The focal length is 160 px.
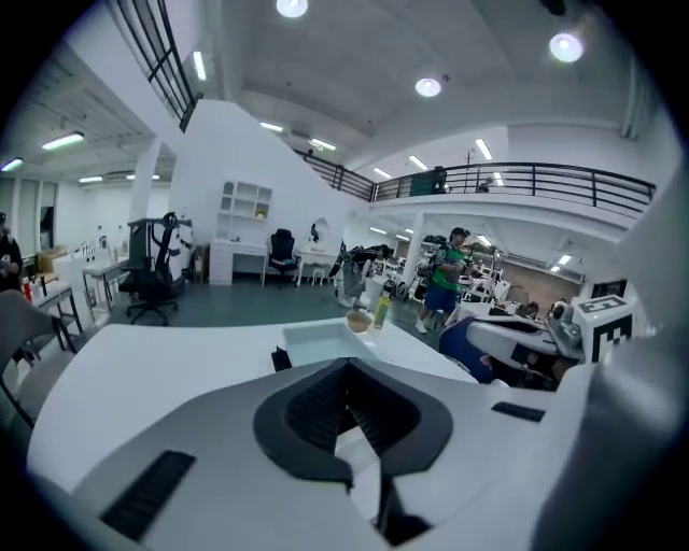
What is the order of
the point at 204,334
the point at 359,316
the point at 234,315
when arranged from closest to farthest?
the point at 204,334
the point at 359,316
the point at 234,315

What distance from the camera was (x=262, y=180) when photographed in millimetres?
2700

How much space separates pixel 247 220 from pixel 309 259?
1.48 meters

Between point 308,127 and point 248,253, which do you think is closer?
point 248,253

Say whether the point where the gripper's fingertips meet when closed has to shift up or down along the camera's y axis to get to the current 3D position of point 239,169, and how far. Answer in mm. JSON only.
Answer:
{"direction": "up", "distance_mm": 2076}

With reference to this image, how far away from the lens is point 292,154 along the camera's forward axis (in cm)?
282.4

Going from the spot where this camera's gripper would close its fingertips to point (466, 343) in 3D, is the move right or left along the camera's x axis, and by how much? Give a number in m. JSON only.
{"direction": "right", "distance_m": 0.761}

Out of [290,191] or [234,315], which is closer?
[234,315]

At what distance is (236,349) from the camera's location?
1.328ft

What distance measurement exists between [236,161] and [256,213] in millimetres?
1089

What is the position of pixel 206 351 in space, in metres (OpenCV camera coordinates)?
(-0.384, 0.209, 0.353)

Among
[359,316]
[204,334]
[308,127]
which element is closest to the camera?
[204,334]

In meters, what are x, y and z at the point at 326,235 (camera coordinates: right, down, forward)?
(-0.393, -1.018, 3.836)

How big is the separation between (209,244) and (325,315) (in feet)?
8.12

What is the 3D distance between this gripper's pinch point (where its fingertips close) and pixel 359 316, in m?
0.62

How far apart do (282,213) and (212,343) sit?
3.25 meters

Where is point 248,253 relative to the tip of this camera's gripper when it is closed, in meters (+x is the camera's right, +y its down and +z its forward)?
(-1.711, -0.481, 2.552)

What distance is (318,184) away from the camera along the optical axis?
3346 mm

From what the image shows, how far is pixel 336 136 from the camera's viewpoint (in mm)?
5479

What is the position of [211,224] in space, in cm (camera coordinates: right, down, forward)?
(-241.6, -97.4, 243.1)

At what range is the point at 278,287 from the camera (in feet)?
9.90

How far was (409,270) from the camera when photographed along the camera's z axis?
4.02m

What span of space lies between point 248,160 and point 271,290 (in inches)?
99.85

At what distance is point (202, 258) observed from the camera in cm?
223.6

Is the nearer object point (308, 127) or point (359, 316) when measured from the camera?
point (359, 316)

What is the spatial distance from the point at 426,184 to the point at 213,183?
16.048 ft

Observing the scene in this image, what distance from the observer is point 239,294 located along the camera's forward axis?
7.812 ft
